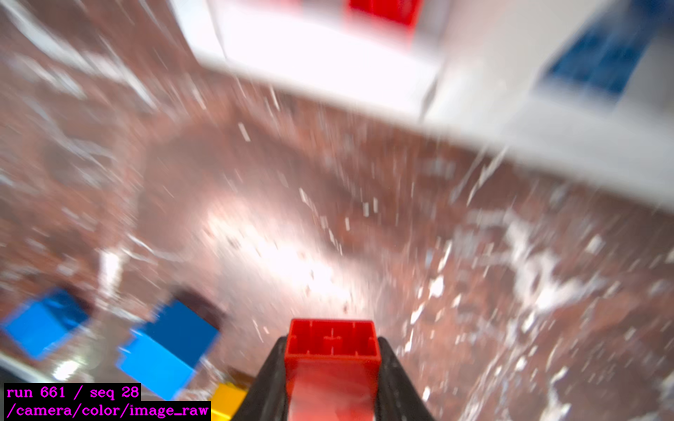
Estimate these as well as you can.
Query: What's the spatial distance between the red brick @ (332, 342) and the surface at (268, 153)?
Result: 10cm
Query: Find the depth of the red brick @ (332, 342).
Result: 9cm
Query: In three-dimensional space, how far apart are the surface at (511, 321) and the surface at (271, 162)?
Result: 19cm
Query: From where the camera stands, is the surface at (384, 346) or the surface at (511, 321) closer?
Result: the surface at (384, 346)
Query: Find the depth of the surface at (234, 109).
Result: 14cm
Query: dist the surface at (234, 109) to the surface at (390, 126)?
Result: 9cm
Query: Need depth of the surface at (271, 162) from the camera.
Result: 14cm
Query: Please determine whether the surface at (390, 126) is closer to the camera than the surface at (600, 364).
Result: yep
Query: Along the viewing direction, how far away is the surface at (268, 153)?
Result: 14cm
